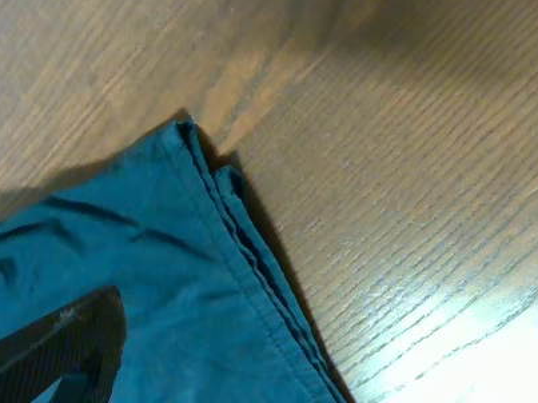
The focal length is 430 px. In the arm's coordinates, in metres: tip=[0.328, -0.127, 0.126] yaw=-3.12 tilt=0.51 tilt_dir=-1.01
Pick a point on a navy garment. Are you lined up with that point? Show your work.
Navy garment: at (148, 231)
Where the gripper would land: (408, 227)
Error right in the picture ≈ -0.151 m
Error up in the picture ≈ -0.007 m
Picture right, in the arm's axes = (cos(yaw), sin(yaw)) = (cos(-3.12), sin(-3.12)) = (-1.000, -0.022)
Picture up, in the arm's axes = (-sin(yaw), cos(yaw)) = (0.022, -1.000)
Move = error right × picture right + error up × picture up = -0.151 × (-1.000, -0.022) + (-0.007) × (0.022, -1.000) = (0.151, 0.010) m
New position = tip + move = (0.328, -0.127) + (0.151, 0.010) = (0.479, -0.117) m
Length of the move = √(0.151² + 0.010²) = 0.151 m
Lined up (within 0.02 m)? 0.151 ≥ 0.02, so no
